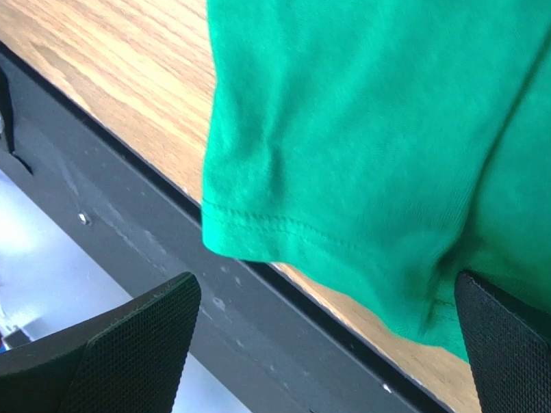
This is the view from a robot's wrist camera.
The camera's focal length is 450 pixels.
1. Depth order question: does the surface at (414,9) come after the surface at (435,327) going away from the camera? Answer yes or no.
no
2. How far from the camera would you say the surface at (408,83) is (centimetres)? Round it. Just the number.
12
3. Depth estimate for the surface at (118,368), please. Measure in centimetres. Round it. Just the number.
10
4. Guess how far the surface at (314,384) is from the lens. Measure in centimetres. Round it. Just the number.
24
5. Can you tell how far the surface at (370,280) is from the camera (centimetres)? Round it. Just the number.
15
